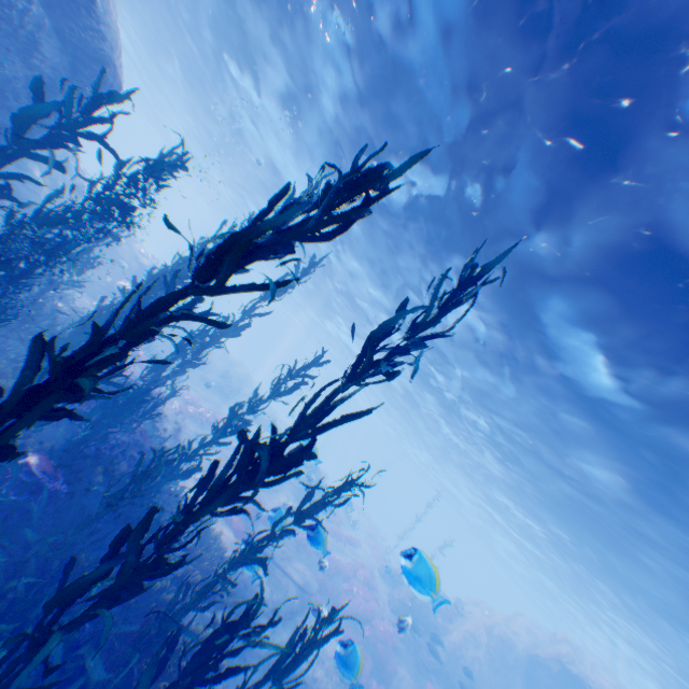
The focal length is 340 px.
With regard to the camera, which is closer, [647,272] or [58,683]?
[58,683]

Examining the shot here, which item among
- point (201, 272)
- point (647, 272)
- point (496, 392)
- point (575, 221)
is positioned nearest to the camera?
point (201, 272)

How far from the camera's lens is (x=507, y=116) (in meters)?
7.25

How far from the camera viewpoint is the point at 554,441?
1467cm

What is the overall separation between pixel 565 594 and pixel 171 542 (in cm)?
4137

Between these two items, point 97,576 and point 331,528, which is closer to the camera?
point 97,576

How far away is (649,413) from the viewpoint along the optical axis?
30.9ft

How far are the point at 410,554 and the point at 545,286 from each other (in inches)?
314

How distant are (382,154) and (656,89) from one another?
753 cm

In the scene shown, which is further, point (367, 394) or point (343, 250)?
point (367, 394)

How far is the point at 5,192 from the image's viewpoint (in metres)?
5.46

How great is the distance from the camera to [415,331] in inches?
156

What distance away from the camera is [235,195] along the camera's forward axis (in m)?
34.5

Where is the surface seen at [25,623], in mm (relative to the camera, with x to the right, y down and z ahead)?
(-4788, 4191, 5168)

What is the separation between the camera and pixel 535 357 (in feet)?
39.1

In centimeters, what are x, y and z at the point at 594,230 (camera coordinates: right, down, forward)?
(533, -242, 733)

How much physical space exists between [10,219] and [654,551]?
72.7ft

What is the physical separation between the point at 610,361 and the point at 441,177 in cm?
689

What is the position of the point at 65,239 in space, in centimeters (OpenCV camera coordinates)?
(-498, -187, 614)

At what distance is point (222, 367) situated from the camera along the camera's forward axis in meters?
29.0

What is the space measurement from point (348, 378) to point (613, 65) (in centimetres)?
647

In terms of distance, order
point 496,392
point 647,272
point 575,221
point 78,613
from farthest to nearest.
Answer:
point 496,392
point 575,221
point 647,272
point 78,613

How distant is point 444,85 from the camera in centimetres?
796
